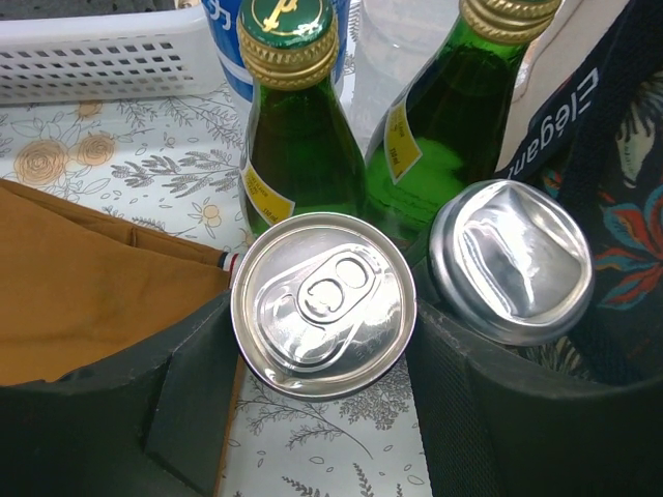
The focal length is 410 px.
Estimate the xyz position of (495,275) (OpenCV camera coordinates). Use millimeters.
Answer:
(53, 7, 124)

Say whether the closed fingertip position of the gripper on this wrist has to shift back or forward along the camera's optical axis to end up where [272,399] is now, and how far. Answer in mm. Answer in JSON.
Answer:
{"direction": "forward", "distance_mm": 103}

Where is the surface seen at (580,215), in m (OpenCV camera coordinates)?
(0.108, -0.015, 0.168)

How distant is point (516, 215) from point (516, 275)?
0.020 metres

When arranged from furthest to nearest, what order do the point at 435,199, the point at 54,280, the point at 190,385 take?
the point at 54,280
the point at 435,199
the point at 190,385

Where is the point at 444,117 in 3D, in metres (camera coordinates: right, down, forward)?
(0.048, -0.053, 0.159)

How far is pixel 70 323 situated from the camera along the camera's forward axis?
226 millimetres

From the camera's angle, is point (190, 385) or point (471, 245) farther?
point (471, 245)

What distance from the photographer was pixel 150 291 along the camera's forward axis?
228 millimetres

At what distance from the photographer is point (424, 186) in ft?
0.614

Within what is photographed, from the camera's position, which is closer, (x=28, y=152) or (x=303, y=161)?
(x=303, y=161)

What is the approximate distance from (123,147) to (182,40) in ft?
0.367

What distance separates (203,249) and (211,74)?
12.5 cm

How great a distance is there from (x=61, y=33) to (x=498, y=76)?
21.3 cm

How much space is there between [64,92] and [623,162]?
34.4 cm

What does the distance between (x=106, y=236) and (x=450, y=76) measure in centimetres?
19.4

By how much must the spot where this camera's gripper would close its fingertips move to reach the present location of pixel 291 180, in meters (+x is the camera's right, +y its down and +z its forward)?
(-0.011, -0.046, 0.009)

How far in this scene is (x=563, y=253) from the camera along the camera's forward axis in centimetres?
12.7

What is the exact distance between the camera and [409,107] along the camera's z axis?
169 mm

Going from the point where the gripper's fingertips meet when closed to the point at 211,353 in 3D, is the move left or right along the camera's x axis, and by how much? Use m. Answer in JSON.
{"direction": "left", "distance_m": 0.030}

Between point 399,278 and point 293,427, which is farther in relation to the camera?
point 293,427

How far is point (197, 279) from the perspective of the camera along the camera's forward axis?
230 mm

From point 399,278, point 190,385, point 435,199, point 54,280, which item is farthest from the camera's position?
point 54,280

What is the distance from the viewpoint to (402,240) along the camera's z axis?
0.240 metres

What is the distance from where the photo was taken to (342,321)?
0.115 metres

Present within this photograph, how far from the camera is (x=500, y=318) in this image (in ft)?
0.397

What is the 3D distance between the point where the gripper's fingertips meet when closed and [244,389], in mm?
134
